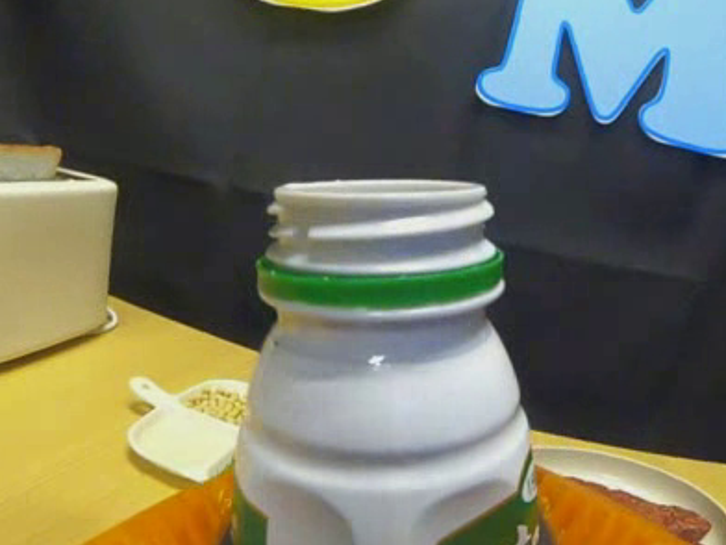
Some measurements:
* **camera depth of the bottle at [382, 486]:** 8.8 cm
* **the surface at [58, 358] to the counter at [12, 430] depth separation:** 15.1 cm
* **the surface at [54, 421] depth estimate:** 39.5 cm
